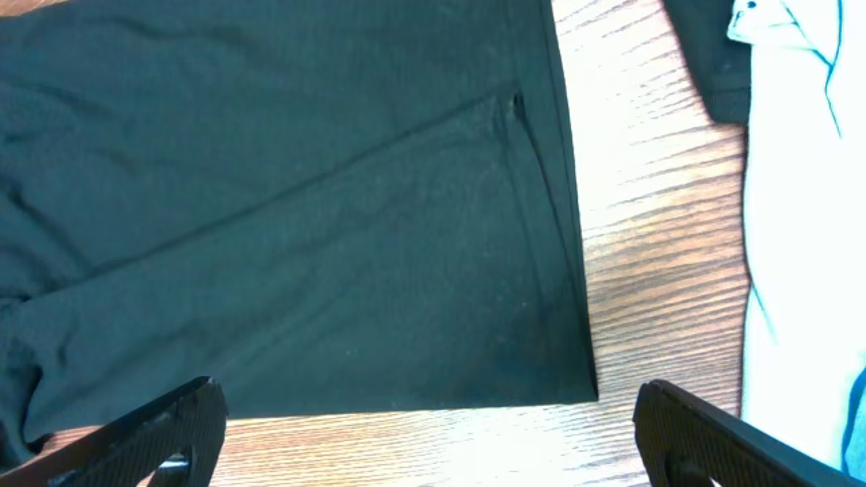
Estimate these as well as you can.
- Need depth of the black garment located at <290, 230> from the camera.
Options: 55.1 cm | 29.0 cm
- 29.0 cm
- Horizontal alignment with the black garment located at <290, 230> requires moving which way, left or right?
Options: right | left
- left
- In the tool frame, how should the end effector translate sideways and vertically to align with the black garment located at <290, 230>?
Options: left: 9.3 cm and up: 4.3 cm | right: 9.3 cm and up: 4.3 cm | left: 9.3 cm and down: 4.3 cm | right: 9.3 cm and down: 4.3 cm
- left: 9.3 cm and down: 4.3 cm
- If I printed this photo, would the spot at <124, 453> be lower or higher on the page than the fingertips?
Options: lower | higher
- lower
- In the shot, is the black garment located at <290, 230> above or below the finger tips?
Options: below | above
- above
